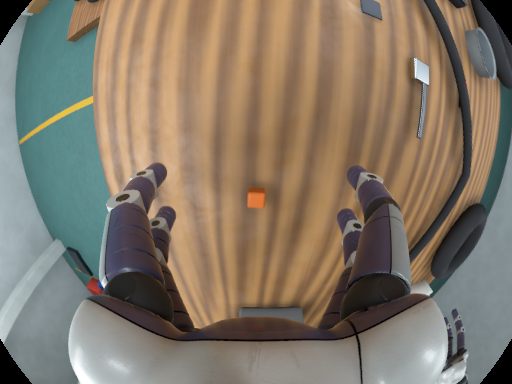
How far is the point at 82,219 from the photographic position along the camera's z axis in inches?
56.01

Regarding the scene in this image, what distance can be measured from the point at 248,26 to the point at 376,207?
0.255m

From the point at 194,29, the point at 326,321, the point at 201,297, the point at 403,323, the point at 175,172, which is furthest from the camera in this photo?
the point at 201,297

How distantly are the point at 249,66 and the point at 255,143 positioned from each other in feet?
0.353

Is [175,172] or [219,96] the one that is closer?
[219,96]

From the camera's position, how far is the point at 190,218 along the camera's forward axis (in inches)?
11.68

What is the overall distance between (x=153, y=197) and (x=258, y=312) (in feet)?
1.436

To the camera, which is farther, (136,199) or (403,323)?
(136,199)

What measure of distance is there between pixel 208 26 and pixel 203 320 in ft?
2.556

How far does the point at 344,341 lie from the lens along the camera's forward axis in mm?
31

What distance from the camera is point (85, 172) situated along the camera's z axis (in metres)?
1.153

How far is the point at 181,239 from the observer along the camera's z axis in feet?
1.051

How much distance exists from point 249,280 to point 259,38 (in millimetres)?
451

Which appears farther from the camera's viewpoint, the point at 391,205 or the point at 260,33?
the point at 260,33

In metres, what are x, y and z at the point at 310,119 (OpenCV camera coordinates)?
(0.074, -0.099, 0.221)

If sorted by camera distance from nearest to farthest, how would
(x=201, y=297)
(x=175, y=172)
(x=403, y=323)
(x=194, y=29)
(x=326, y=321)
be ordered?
(x=403, y=323) < (x=326, y=321) < (x=194, y=29) < (x=175, y=172) < (x=201, y=297)

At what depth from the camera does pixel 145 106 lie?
0.690 ft

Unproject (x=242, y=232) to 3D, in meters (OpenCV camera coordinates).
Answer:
(-0.024, 0.071, 0.307)

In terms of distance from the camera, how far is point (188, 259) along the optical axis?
0.346 metres

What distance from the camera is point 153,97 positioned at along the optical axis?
8.07 inches

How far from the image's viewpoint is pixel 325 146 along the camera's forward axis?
23.7cm

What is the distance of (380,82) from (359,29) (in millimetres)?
89

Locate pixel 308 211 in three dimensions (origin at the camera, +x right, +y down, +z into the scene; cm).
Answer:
(8.7, 3.2, 28.6)
